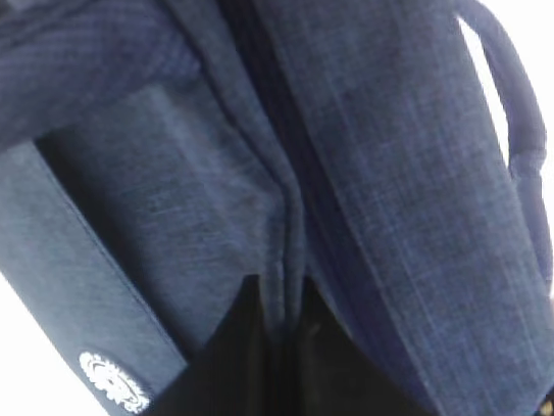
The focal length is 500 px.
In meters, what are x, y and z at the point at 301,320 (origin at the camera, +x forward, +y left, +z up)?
(0.096, -0.005, -0.021)

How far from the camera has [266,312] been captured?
10.0 cm

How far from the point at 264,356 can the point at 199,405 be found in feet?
0.07

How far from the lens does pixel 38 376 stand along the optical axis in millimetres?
243

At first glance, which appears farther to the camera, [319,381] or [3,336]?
[3,336]

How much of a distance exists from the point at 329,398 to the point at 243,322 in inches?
1.04

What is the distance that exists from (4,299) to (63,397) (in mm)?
57

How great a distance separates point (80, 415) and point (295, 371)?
0.694ft

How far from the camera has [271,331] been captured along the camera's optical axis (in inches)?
3.74

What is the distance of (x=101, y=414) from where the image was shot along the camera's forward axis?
10.22 inches

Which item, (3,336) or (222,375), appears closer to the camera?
(222,375)

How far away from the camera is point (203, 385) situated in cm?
7.6

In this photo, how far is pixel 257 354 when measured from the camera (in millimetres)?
86

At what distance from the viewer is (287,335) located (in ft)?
0.31

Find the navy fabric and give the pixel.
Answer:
[284, 261]

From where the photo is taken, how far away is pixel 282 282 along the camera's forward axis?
0.10 m

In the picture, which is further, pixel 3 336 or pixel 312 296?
pixel 3 336

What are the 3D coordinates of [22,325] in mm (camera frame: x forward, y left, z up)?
(237, 118, -55)
